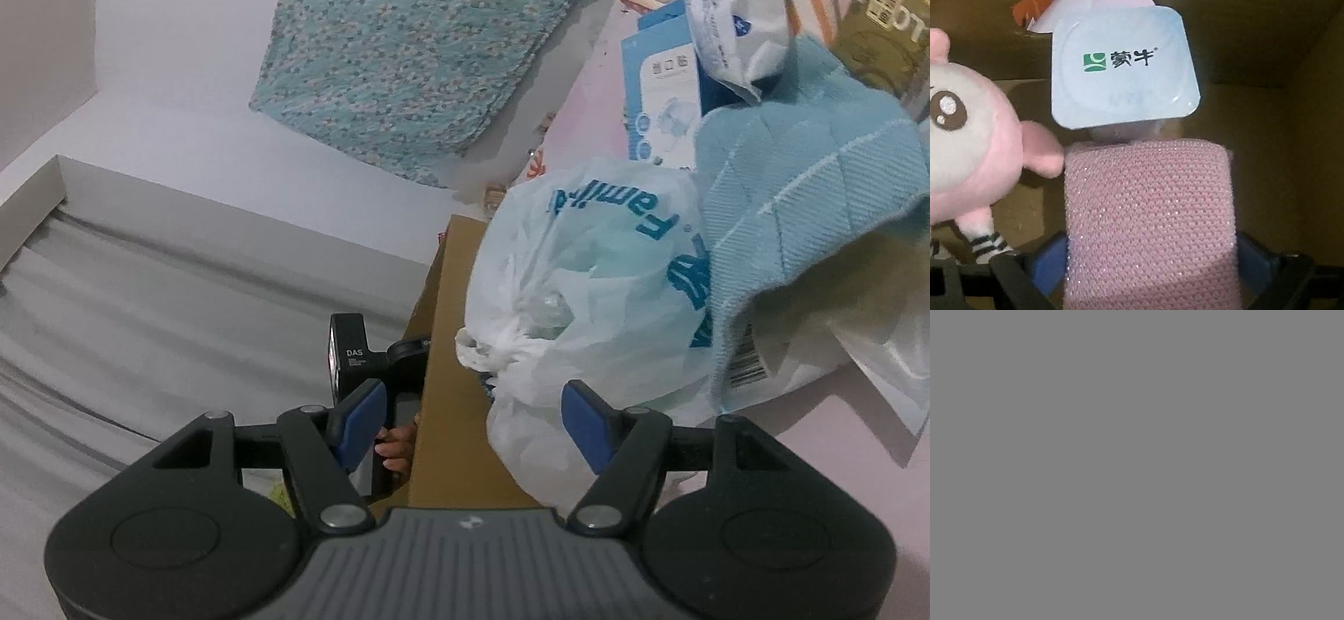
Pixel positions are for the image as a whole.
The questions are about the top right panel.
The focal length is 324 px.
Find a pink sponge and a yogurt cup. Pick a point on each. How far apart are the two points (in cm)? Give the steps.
Pink sponge: at (1149, 213), depth ≈ 13.0 cm
Yogurt cup: at (1125, 71), depth ≈ 13.5 cm
Gap across the image ≈ 6.1 cm
Depth gap = 13.5 - 13.0 = 0.5 cm
Total distance = sqrt(gap across the image^2 + depth gap^2) = sqrt(6.1^2 + 0.5^2) = 6.1 cm
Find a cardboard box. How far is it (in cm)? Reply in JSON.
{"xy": [1342, 84], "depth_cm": 14.2}
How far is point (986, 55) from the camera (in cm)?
17.4
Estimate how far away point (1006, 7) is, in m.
0.141
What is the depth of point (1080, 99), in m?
0.131
